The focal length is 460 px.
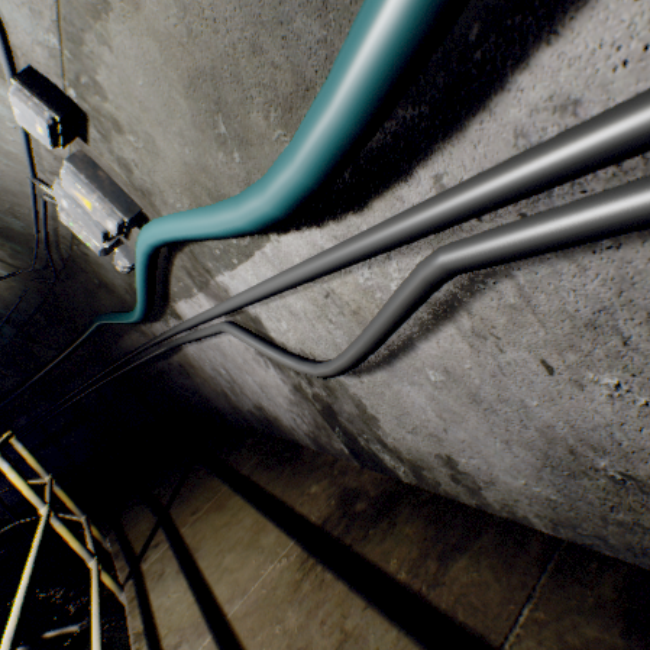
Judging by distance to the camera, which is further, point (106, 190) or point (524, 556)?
point (106, 190)

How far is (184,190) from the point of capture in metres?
1.80

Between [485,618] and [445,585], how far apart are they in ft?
0.65

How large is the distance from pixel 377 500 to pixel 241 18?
204 cm

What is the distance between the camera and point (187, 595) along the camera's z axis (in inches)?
103

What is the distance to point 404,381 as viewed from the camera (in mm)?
1588

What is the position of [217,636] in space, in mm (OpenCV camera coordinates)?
(-477, 1373, 2187)

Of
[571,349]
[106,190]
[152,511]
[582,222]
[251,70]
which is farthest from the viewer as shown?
[152,511]

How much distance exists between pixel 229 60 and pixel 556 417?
117cm

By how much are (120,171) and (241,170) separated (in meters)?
1.03

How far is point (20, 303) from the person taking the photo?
5.69 metres

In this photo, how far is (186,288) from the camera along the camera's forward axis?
111 inches

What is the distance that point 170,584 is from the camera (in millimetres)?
2853

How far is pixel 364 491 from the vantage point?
2399mm

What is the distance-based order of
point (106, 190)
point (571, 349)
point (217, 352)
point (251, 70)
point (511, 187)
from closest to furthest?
point (511, 187)
point (571, 349)
point (251, 70)
point (106, 190)
point (217, 352)

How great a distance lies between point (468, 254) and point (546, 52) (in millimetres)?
328

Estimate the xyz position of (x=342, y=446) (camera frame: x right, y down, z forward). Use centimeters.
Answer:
(10, 66, 263)

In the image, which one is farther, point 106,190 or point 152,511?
point 152,511

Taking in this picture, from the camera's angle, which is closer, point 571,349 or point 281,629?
point 571,349

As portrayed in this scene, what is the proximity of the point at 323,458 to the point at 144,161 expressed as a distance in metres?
2.00

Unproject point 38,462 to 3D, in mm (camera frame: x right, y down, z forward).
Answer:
(-2431, 1148, 4033)

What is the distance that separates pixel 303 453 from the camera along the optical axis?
3192 mm

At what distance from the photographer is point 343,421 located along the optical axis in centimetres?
233
